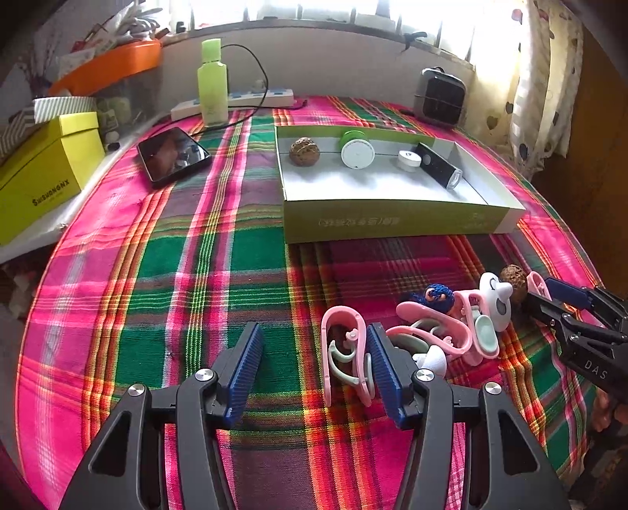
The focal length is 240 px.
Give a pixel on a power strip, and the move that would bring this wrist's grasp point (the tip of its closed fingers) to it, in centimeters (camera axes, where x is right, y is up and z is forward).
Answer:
[243, 102], offset (-13.5, 35.1, 24.3)

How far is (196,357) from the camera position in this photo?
11.3 cm

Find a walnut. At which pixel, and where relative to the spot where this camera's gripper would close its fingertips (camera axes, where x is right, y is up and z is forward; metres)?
[304, 152], offset (-0.009, 0.145, 0.083)

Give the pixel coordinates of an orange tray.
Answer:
[114, 67]

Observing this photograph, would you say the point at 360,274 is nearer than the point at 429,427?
No

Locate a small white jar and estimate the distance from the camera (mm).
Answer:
(408, 160), 231 mm

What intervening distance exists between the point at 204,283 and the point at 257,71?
60.9 cm

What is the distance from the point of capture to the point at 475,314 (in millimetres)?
120

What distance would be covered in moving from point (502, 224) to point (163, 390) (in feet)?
0.923

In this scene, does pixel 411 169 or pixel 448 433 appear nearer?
pixel 448 433

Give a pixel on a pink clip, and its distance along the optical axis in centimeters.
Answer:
(345, 353), 11.7 centimeters

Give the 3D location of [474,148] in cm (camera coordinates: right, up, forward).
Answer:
(33.1, 24.4, 37.5)

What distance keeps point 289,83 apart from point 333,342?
653 mm

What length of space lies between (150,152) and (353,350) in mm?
334

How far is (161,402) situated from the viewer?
0.063m

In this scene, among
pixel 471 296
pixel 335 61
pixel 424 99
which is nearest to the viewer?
pixel 471 296

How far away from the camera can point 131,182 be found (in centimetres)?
21.9

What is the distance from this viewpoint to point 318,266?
157mm

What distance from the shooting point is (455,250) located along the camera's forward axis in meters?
0.176

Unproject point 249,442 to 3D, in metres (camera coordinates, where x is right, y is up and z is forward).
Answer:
(-0.030, -0.083, 0.089)

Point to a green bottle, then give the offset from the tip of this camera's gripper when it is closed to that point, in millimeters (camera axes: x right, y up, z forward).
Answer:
[212, 84], offset (-156, 314, 138)

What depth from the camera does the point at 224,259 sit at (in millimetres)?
155

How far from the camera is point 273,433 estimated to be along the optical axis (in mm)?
93
